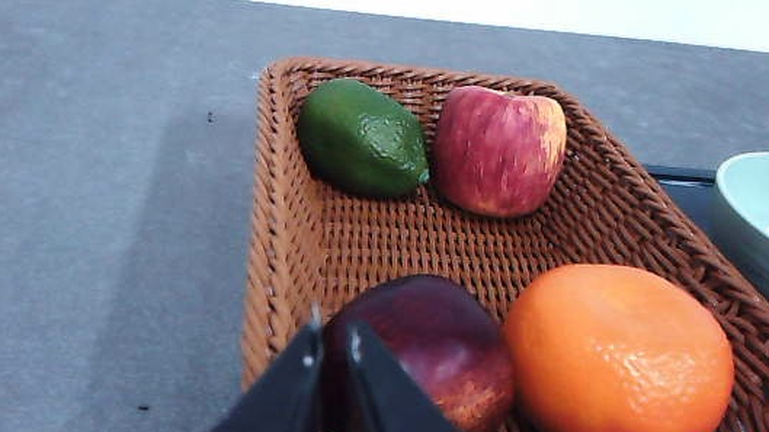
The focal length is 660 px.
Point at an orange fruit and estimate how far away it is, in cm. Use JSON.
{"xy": [621, 360], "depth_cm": 21.2}
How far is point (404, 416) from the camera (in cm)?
9.0
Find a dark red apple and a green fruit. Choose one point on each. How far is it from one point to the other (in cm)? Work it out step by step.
Dark red apple: pixel (499, 144), depth: about 33.7 cm
Green fruit: pixel (362, 144), depth: about 35.0 cm
Gap across the image: about 6.9 cm
Depth gap = 35.0 - 33.7 = 1.3 cm
Straight-line distance = sqrt(gap across the image^2 + depth gap^2) = sqrt(6.9^2 + 1.3^2) = 7.0 cm
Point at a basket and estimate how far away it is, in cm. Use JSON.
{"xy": [327, 243], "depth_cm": 33.7}
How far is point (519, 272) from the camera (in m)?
0.338
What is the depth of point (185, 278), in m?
0.317
